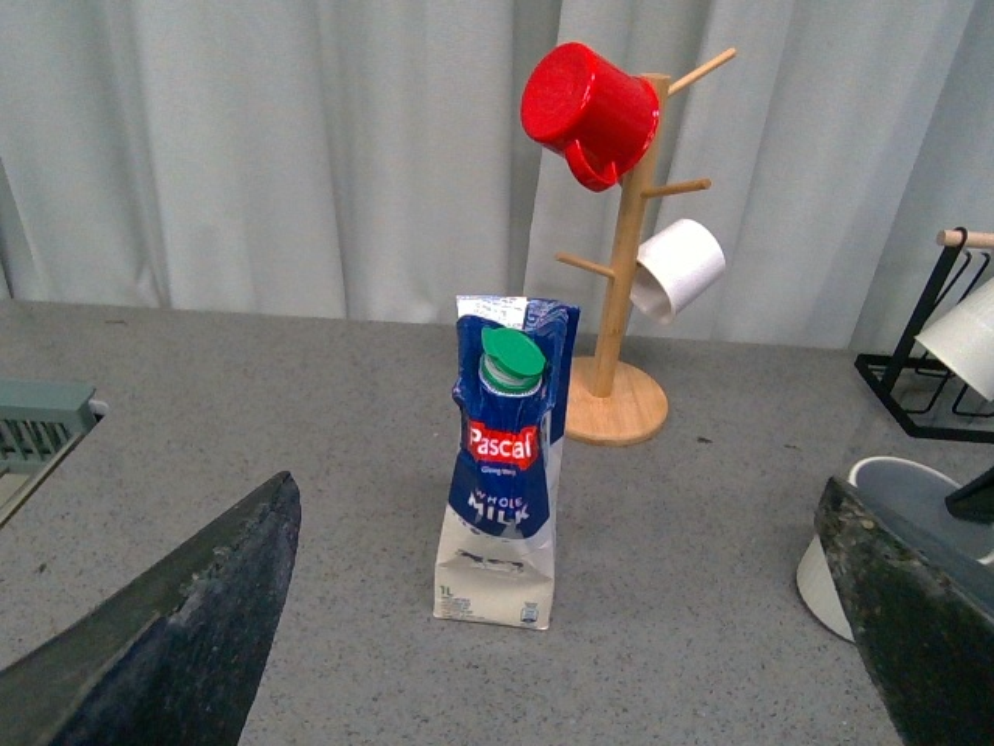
Measured at the fingertips, my distance to the red mug is 34.6 cm.
Measured left/right from the fingertips, the green cap sits 0.2 cm left.
Judging by eye, the green cap is 29.2 cm from the camera.
